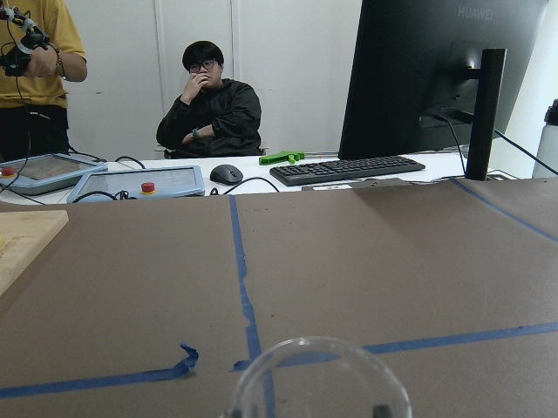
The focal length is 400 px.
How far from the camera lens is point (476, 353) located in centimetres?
32.0

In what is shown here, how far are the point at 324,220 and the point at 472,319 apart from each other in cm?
25.1

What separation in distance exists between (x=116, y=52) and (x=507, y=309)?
7.865 feet

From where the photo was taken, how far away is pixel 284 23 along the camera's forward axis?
2.390 m

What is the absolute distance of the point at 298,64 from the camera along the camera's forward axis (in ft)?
8.144

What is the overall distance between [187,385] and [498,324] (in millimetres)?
267

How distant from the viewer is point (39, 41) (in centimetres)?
111.8

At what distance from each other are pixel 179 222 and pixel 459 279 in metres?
0.364

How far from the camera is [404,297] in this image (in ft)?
1.293

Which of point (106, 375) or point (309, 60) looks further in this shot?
point (309, 60)

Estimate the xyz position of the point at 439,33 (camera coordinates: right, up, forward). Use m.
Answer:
(0.289, 0.316, 0.729)

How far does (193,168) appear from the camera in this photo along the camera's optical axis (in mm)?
1085

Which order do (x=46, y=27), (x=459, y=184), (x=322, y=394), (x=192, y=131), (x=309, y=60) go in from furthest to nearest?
1. (x=309, y=60)
2. (x=192, y=131)
3. (x=46, y=27)
4. (x=459, y=184)
5. (x=322, y=394)

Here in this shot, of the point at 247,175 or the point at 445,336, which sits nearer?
the point at 445,336

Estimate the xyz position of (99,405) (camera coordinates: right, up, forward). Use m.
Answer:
(-0.121, -0.133, 0.271)

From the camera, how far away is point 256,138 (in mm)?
2053

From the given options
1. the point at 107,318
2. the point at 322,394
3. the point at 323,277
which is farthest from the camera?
the point at 323,277

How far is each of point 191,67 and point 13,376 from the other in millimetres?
2016

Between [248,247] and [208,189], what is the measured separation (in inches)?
21.37

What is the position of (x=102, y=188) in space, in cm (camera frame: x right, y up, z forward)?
(-41.5, 4.4, 94.1)

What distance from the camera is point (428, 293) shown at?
0.401 metres

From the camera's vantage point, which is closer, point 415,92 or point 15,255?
point 15,255

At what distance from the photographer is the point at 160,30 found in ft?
7.431
